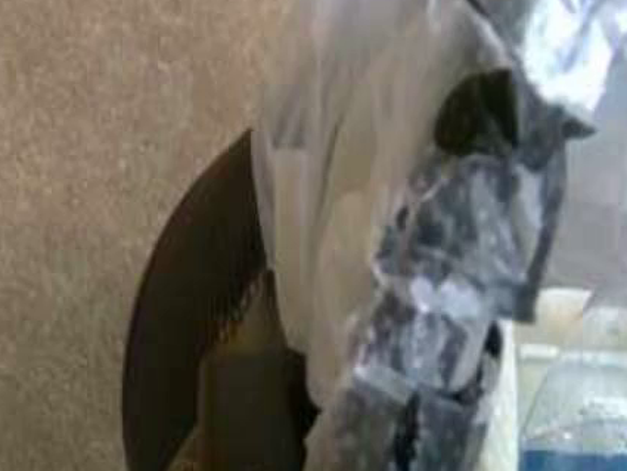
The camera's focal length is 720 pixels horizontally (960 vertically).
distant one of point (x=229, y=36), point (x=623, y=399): Point (x=229, y=36)
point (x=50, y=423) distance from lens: 15 in
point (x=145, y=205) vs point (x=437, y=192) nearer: Point (x=437, y=192)
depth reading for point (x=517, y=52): 4 in
